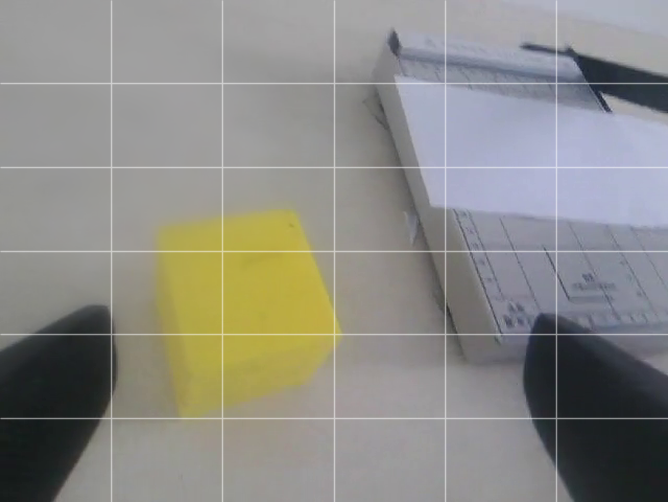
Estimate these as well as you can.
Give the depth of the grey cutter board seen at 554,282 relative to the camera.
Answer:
11.2 in
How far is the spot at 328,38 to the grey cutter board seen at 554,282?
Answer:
10.4 in
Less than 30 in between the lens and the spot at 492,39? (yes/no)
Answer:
Yes
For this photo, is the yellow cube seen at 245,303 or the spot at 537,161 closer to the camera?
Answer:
The yellow cube seen at 245,303
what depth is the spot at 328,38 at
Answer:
16.7 in
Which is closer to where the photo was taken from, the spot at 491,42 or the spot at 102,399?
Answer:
The spot at 102,399
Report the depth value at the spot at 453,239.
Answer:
11.5 in
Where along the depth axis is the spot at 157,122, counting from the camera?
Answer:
12.8 in
